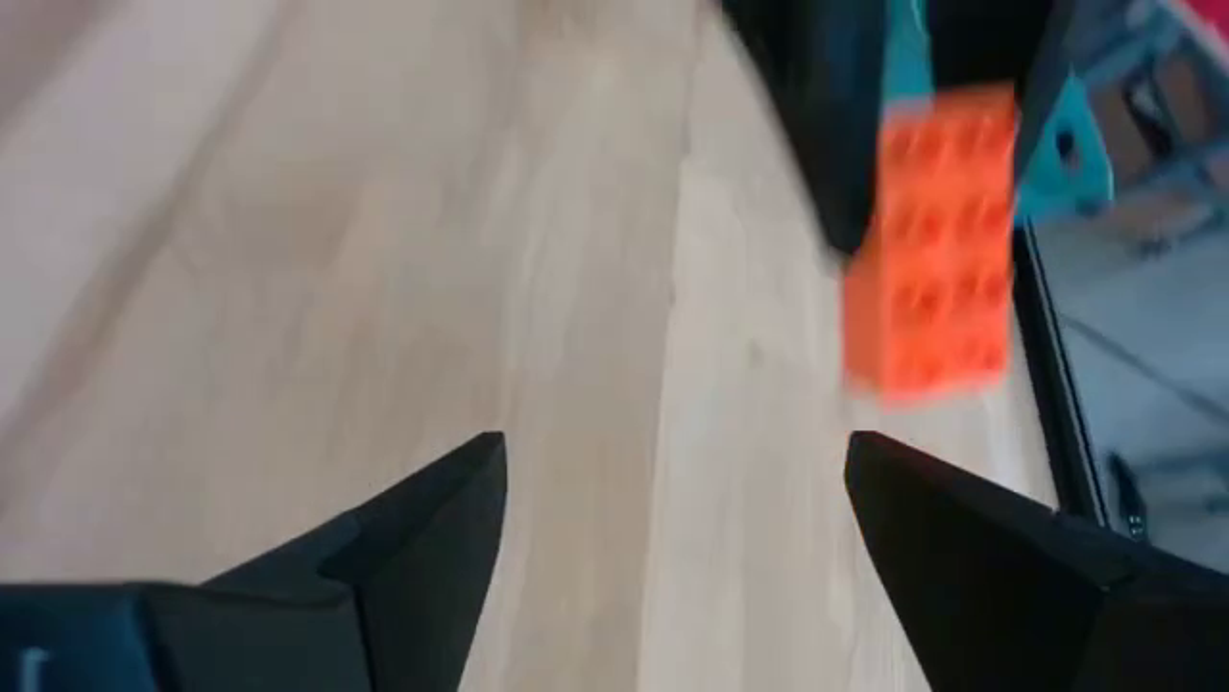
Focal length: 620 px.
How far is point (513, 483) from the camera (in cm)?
21.5
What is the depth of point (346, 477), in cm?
18.9
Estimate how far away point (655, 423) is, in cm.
25.5
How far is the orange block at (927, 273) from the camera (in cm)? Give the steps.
Physical size ≈ 6.3 cm
Edge pixels: (924, 397), (932, 101)
Size in pixels = √((932 - 924)² + (397 - 101)²) = 296 px
Depth = focal length × physical size / size in pixels = 620 × 6.3 / 296 = 13.2 cm
